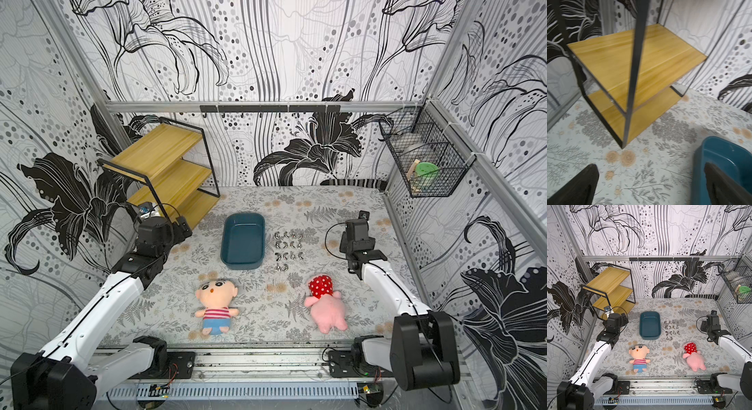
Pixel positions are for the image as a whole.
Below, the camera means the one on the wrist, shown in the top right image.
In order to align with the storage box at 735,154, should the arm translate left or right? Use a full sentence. For alignment with the storage box at 735,154, the direction of travel is right.
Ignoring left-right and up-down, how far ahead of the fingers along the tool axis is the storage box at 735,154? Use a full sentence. Counting only the direction the gripper points, the storage box at 735,154 is ahead of the jaw tips by 165 mm.
